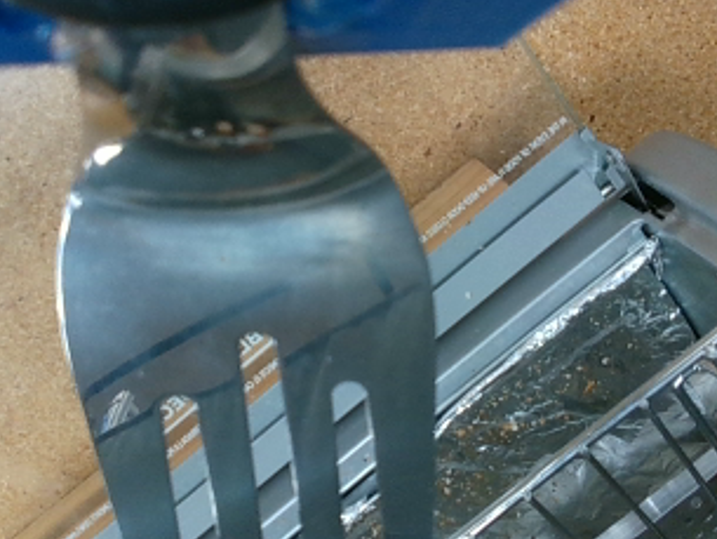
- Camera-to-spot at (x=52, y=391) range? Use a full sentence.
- The spot at (x=52, y=391) sits 28.0 cm from the camera.
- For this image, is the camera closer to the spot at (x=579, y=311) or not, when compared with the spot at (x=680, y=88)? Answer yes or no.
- Yes
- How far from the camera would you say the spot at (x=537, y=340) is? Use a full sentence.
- From the viewpoint of this photo, the spot at (x=537, y=340) is 21.2 cm away.
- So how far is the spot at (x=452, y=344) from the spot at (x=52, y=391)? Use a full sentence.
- Measured point to point, the spot at (x=452, y=344) and the spot at (x=52, y=391) are 16.0 cm apart.
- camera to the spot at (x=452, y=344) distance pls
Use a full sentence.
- From where the picture was taken, the spot at (x=452, y=344) is about 22.3 cm away.
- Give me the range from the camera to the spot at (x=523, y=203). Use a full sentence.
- Seen from the camera, the spot at (x=523, y=203) lies at a depth of 21.6 cm.
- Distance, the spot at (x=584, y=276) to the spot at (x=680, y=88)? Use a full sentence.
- Going straight from the spot at (x=584, y=276) to the spot at (x=680, y=88) covers 11.7 cm.
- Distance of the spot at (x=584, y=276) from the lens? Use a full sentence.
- The distance between the lens and the spot at (x=584, y=276) is 21.3 cm.
